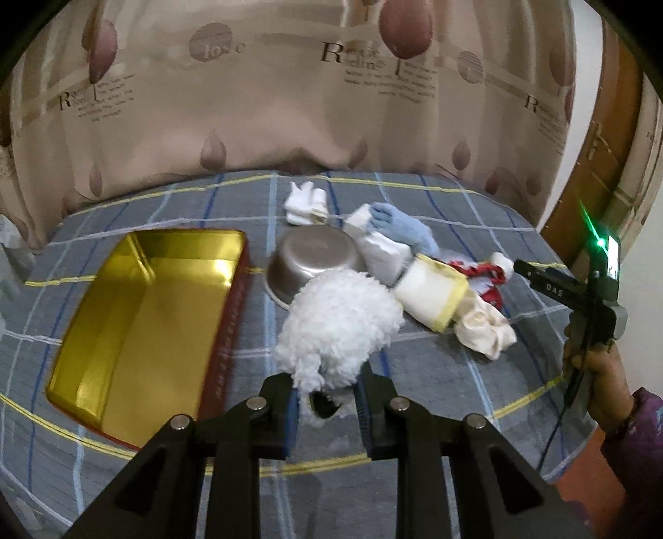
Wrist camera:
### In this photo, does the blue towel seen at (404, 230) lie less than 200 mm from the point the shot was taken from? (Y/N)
N

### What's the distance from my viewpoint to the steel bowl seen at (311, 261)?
~250 mm

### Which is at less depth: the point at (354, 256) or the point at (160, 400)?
The point at (160, 400)

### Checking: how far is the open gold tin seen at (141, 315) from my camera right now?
~225 mm

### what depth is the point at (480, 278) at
~271 mm

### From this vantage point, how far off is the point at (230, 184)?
~402 mm

